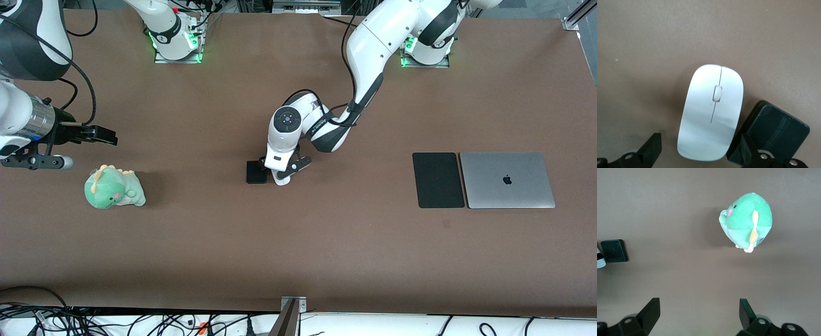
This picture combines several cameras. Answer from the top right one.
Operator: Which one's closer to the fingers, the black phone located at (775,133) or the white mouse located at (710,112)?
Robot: white mouse
